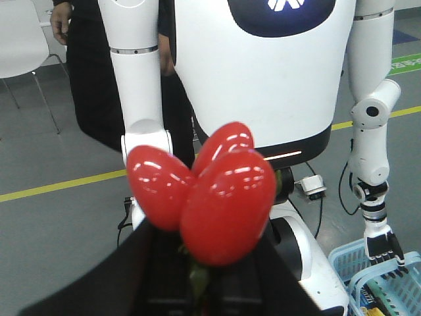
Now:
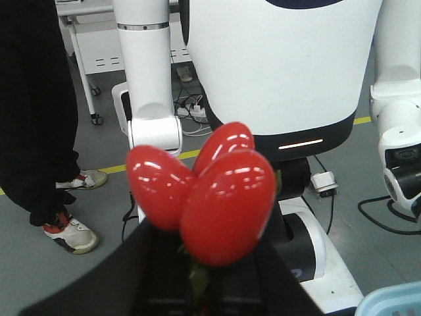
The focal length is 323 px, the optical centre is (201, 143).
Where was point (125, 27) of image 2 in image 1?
[118, 52]
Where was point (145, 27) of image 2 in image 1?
[135, 52]
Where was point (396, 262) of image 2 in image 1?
hidden
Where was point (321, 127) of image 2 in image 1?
[299, 140]
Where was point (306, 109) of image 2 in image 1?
[285, 124]
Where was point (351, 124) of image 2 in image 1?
[327, 136]
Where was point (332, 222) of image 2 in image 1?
[321, 224]
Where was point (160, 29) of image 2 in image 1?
[150, 52]
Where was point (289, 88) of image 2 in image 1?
[268, 106]
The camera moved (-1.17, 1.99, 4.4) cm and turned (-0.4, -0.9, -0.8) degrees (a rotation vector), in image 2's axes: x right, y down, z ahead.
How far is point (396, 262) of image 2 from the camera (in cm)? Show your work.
Same point in image 1: hidden, so can't triangulate
Depth ≈ 127.2 cm
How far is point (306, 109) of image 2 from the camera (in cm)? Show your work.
Same point in image 1: (285, 124)
Lens distortion: small
Without the rotation = (285, 124) rotated by (0.4, 0.9, 0.8) degrees = (291, 123)
Parallax in x = 291 − 306 = -15 px
Pixels from centre = 291 − 201 = 90 px
Depth = (focal length × move right − pixels from centre × move ahead) / parallax = (323 × (-1.17) − 90 × 4.4) / (-15) = (-377.91 − 396) / (-15) = -773.91 / (-15) = 51.6 cm
